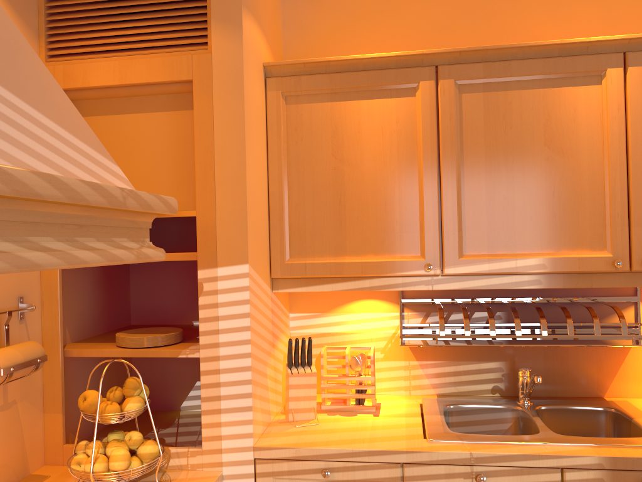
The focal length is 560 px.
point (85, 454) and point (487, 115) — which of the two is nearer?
point (85, 454)

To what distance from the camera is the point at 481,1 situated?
7.19 feet

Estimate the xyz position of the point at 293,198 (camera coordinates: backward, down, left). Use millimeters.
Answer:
(-1971, -152, 99)

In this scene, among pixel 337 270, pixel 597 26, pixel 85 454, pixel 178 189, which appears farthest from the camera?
pixel 597 26

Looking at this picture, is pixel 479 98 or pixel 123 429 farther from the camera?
pixel 123 429

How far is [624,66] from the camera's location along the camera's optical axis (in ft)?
6.02

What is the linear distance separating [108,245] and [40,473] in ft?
3.85

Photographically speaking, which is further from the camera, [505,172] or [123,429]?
[123,429]

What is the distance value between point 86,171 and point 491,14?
1.80 m

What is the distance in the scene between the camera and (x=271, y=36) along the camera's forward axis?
2107 millimetres

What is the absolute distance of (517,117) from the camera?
73.2 inches

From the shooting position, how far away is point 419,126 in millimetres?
1903

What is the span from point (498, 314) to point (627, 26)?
3.94 ft

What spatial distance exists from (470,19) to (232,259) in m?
1.36

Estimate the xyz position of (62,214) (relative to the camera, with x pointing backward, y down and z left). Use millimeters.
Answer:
(-835, -39, 389)

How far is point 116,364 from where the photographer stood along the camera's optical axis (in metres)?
2.28

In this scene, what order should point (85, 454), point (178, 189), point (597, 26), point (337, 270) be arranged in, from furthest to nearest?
point (597, 26) → point (337, 270) → point (178, 189) → point (85, 454)

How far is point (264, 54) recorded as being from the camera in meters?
1.98

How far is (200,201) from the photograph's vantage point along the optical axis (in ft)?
5.68

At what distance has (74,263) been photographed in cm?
83

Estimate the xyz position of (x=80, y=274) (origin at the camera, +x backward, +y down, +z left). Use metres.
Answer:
(-2.04, 0.12, 0.88)

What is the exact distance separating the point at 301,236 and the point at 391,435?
0.73 meters

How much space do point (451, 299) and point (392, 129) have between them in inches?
28.6
